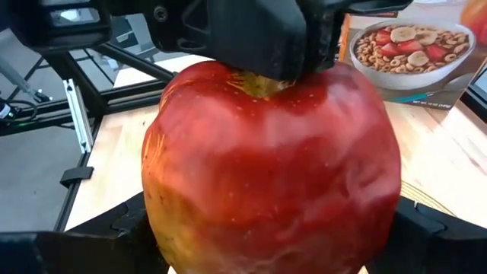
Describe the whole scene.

A large red and yellow apple fills the middle of the view, close to black gripper parts. Behind it are a light wooden surface and a box with a food picture on it. Dark metal framing and a grey floor can be seen on the left.

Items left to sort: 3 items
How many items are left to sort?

3 items

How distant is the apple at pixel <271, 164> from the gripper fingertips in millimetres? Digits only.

52

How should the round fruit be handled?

Hold it gently but securely so it doesn't get bruised or dropped.

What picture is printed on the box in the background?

A bowl of cereal with fruit

